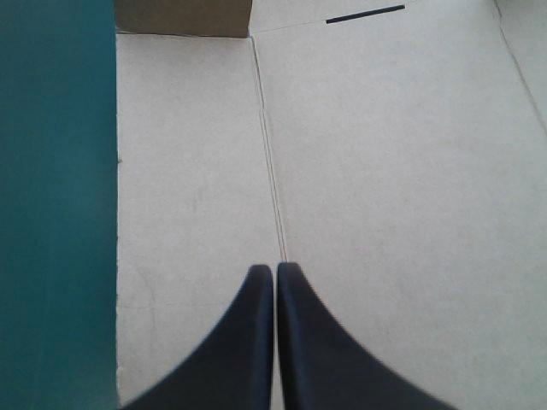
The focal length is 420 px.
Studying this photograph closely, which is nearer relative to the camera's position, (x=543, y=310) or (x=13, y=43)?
(x=543, y=310)

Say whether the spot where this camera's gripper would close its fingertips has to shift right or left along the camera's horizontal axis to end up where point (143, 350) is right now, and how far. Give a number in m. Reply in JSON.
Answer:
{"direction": "left", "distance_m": 0.078}

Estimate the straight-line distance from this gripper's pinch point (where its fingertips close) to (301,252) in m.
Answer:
0.150

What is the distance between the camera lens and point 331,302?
256 millimetres

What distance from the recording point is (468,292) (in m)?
0.249

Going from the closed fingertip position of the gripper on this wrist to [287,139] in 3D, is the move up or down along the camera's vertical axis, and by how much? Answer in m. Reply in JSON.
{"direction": "up", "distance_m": 0.063}

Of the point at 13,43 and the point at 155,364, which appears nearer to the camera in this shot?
the point at 155,364

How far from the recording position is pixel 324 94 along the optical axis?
30.7 centimetres

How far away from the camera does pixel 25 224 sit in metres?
0.295

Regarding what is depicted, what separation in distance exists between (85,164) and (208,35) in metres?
0.137

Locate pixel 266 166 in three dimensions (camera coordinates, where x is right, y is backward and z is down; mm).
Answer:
(-3, -292, -12)

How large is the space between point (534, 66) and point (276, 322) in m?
0.291

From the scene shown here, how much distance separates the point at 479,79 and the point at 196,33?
0.212 meters

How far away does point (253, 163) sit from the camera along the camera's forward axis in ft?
0.964

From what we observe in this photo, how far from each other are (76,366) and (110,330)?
28mm

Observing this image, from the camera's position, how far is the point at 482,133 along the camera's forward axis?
284 millimetres

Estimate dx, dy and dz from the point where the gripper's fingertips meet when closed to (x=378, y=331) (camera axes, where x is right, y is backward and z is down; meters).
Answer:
(0.061, -0.127, 0.055)

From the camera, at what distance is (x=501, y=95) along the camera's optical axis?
11.49 inches

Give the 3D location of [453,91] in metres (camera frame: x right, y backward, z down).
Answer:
(0.128, -0.297, -0.064)

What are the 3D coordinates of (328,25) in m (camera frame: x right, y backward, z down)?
(0.045, -0.328, -0.123)

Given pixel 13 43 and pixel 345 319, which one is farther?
pixel 13 43

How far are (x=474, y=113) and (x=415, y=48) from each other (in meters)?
0.065

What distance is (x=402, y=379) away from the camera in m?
0.066

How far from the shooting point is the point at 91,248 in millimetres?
286

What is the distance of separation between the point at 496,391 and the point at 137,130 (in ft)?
0.919
